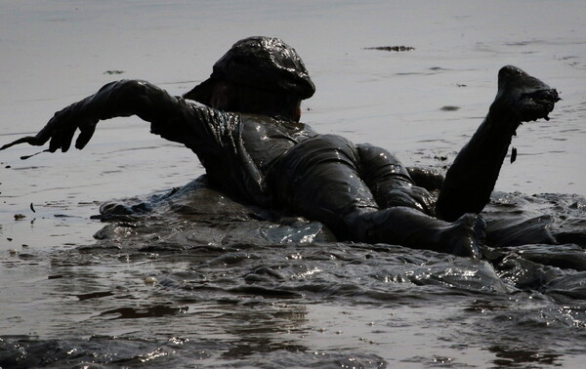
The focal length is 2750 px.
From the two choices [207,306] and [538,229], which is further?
[538,229]

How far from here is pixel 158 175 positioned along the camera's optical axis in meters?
19.2

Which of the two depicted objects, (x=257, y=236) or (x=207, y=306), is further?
(x=257, y=236)

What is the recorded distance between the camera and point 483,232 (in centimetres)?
1261

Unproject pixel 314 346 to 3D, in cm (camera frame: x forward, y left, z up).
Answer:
(965, -8, -57)

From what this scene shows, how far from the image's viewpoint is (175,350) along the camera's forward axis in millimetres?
9398

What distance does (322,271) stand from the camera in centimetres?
1194

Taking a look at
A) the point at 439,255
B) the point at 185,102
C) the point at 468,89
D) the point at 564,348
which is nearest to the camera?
the point at 564,348

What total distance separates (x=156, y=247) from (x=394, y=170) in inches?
78.2

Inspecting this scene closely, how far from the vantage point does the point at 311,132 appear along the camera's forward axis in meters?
16.4

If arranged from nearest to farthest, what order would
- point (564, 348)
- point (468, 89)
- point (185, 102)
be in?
1. point (564, 348)
2. point (185, 102)
3. point (468, 89)

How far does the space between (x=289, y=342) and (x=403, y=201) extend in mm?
4710

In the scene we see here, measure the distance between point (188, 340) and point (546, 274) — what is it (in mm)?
2290

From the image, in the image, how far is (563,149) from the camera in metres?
20.4

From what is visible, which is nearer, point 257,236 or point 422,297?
point 422,297

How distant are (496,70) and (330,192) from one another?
14.2 metres

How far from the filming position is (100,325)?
10.3 metres

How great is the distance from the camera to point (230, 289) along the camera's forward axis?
37.7ft

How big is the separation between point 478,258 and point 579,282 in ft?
4.56

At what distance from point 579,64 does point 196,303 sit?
18.5 m

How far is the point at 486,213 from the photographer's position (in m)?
14.9

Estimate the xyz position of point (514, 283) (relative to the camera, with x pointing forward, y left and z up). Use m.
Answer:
(11.58, -0.93, -0.42)

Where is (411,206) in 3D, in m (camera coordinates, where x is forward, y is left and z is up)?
(14.38, -0.62, -0.12)
